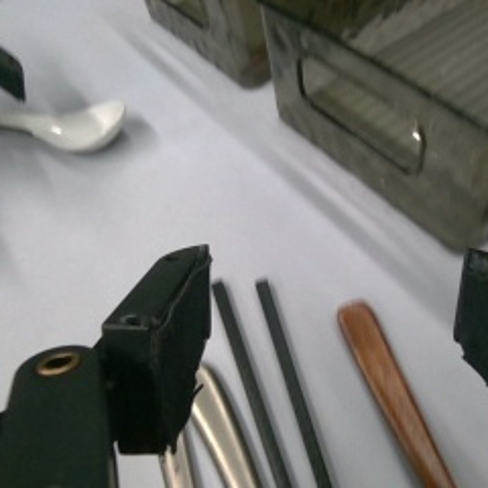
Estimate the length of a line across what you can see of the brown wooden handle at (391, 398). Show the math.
Real span ~ 1.4 cm
Opposite edges: (378, 405), (409, 391)
Span in pixels = sqrt((409 - 378)**2 + (405 - 391)**2) = 34 px
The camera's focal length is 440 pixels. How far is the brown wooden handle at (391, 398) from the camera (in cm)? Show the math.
Depth = focal length * real span / span in pixels = 440 * 1.4 / 34 = 18.1 cm
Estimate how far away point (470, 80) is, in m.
0.280
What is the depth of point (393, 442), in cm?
16.9
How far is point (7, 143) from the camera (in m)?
0.301
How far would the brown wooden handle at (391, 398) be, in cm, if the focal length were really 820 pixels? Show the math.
Depth = focal length * real span / span in pixels = 820 * 1.4 / 34 = 33.8 cm
